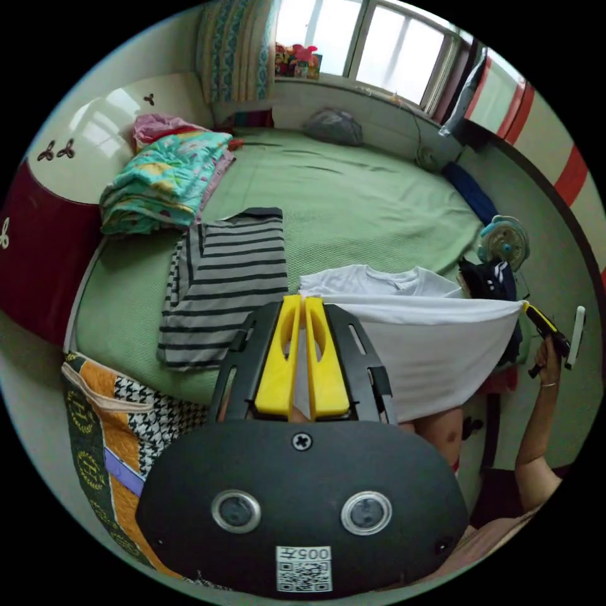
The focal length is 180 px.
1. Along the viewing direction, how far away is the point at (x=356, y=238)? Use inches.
Along the camera's viewing axis, the point at (x=356, y=238) is 21.3 inches out.
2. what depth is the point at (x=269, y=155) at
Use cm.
Looking through the camera, the point at (x=269, y=155) is about 76.4 centimeters away.
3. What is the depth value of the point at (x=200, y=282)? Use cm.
The point at (x=200, y=282) is at a depth of 38.7 centimeters.
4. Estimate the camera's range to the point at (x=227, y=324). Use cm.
Seen from the camera, the point at (x=227, y=324) lies at a depth of 37.8 centimeters.
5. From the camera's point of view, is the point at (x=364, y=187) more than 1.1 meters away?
No
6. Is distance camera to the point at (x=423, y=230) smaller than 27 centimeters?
No
